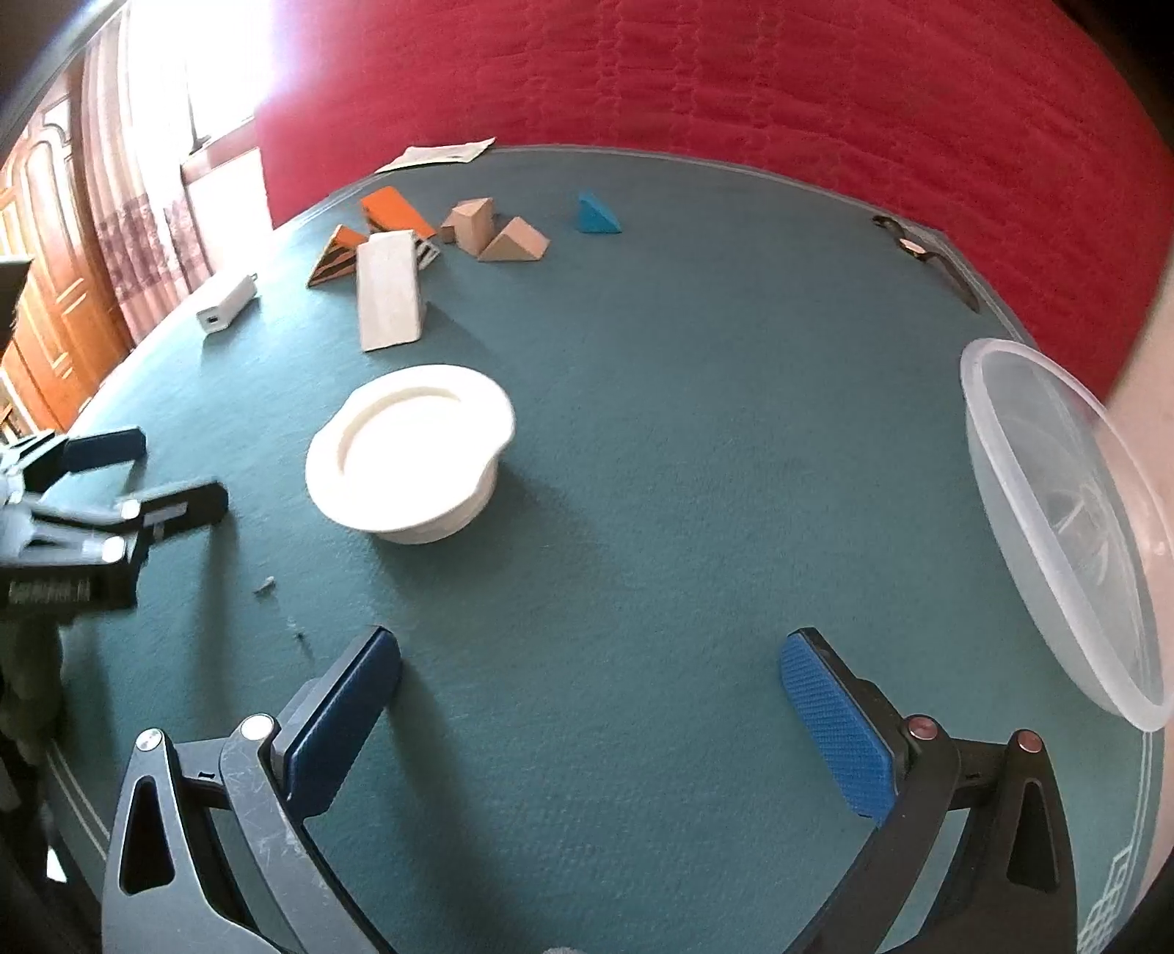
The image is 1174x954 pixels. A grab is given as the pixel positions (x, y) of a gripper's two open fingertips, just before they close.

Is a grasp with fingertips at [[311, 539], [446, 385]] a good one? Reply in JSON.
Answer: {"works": true}

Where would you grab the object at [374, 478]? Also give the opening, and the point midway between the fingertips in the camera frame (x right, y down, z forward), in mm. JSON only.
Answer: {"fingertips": [[302, 528], [539, 415]], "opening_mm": 89, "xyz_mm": [-54, -9, 139]}

